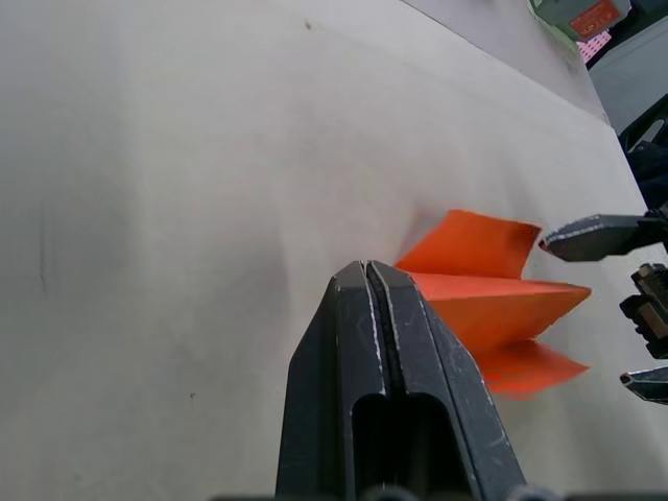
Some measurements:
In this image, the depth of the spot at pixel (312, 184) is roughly 18 cm.
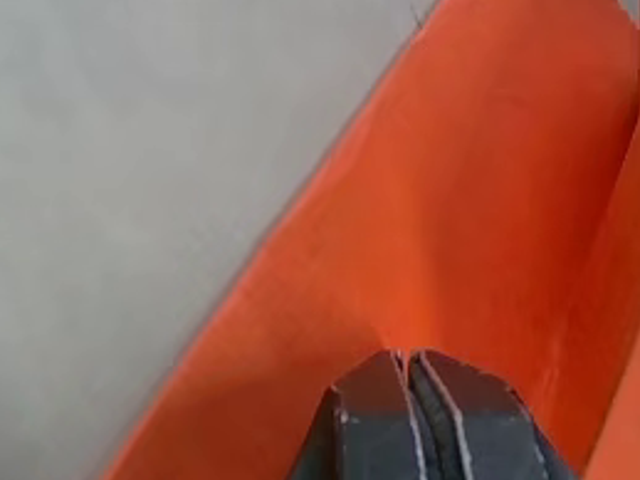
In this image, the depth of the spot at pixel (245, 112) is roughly 11 cm.
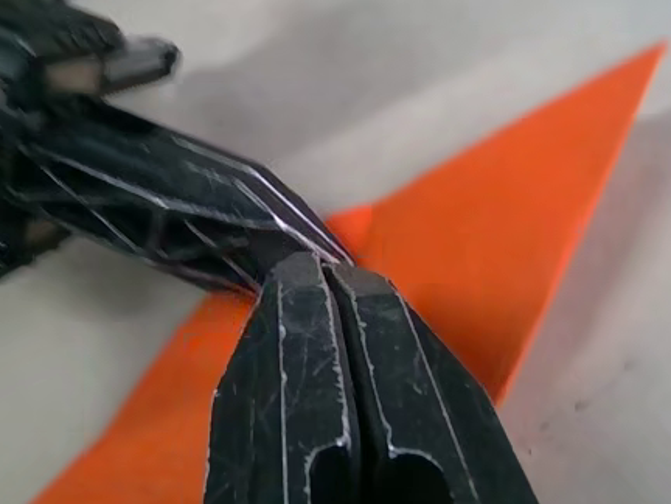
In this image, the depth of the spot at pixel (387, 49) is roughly 17 cm.
